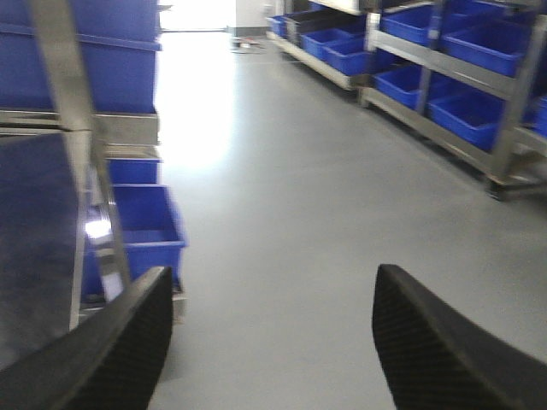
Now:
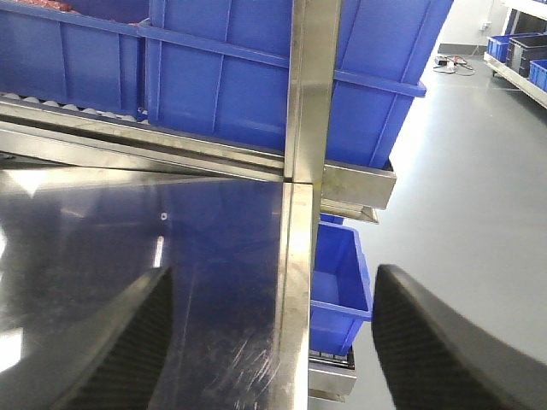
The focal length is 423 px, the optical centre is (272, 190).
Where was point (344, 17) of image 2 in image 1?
out of view
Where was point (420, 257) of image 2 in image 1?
[239, 206]
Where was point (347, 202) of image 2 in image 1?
[130, 145]
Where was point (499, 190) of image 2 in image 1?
[294, 142]
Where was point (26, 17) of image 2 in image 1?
out of view
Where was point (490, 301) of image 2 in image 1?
[294, 223]
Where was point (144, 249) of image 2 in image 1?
out of view
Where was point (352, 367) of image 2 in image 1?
[182, 291]
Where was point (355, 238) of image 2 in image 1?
[165, 192]
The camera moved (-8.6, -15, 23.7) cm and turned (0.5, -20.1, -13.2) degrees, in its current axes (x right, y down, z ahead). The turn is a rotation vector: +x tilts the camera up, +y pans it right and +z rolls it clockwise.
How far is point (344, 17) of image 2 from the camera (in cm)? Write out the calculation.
In image 1: out of view, so can't triangulate
Depth ≈ 66.0 cm
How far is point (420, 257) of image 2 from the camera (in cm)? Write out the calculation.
In image 1: (239, 206)
Lens distortion: small
With the camera's turn undone = (239, 206) rotated by (-0.5, 20.1, 13.2) degrees = (386, 220)
Shift in y = 220 - 257 = -37 px
Pixels from centre = 220 - 190 = 30 px
Depth = (focal length * move down - pixels from centre * move ahead) / shift = (423 * (-15) - 30 * 23.7) / (-37) = (-6345 - 711) / (-37) = -7056 / (-37) = 190.7 cm
